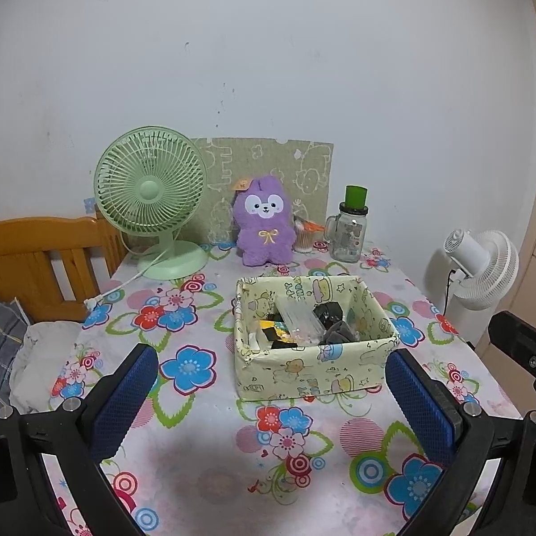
I need the 3D location of the purple plush rabbit in the camera's coordinate frame (x right, y up, z backward). What is it in inches?
=> -0.6, 5.4, -24.7
